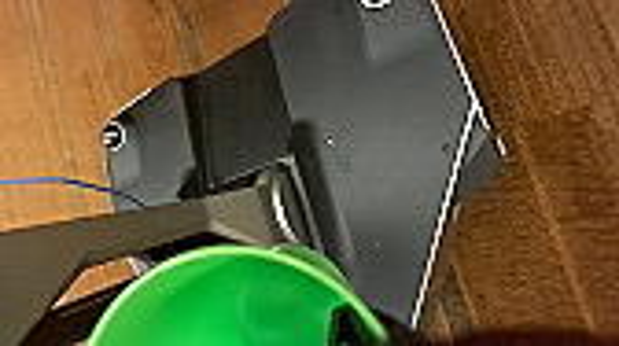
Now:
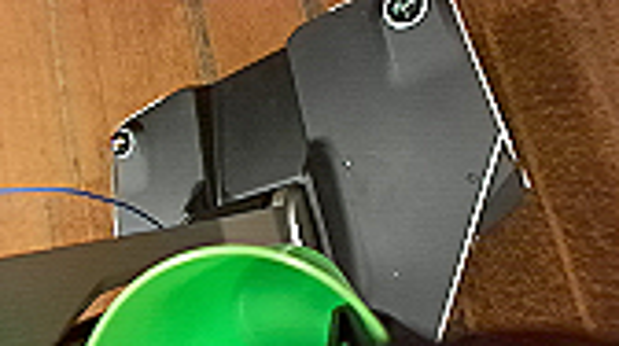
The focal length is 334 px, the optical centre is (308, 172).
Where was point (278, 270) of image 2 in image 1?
moved
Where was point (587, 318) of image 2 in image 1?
out of view
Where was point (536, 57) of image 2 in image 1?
[571, 167]
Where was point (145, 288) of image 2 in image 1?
on the gripper
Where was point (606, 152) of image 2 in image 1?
out of view
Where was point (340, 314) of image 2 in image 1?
on the gripper
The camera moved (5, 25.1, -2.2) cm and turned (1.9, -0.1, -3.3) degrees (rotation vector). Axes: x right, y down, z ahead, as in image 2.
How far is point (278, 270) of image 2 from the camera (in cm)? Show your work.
In image 1: it moved, so can't triangulate
Depth ≈ 16.4 cm
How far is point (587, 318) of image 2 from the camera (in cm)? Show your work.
In image 1: out of view, so can't triangulate
Depth ≈ 57.7 cm
